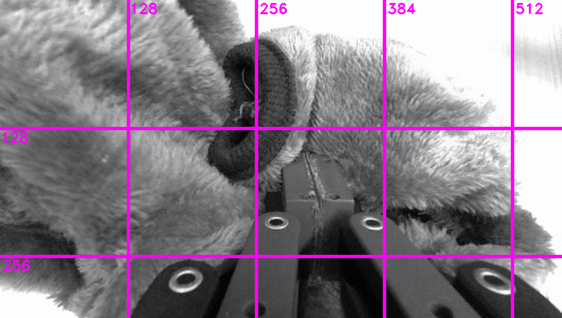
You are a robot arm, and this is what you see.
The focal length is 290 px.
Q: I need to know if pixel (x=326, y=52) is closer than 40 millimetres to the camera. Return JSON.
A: {"result": false}
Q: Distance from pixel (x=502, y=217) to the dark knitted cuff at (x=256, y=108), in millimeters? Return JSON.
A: {"result_mm": 79}
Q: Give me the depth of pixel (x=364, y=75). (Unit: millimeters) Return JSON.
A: {"result_mm": 95}
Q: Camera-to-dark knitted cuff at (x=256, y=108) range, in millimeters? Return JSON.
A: {"result_mm": 96}
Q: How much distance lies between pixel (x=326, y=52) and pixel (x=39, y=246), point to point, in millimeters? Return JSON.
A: {"result_mm": 105}
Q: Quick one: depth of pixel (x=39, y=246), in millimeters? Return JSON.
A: {"result_mm": 80}
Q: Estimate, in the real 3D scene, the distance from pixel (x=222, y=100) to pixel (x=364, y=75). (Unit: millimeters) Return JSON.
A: {"result_mm": 48}
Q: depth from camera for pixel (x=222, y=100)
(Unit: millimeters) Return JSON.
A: {"result_mm": 96}
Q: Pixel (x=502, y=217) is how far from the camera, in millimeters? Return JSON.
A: {"result_mm": 80}
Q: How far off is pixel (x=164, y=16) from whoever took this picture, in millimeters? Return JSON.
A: {"result_mm": 79}
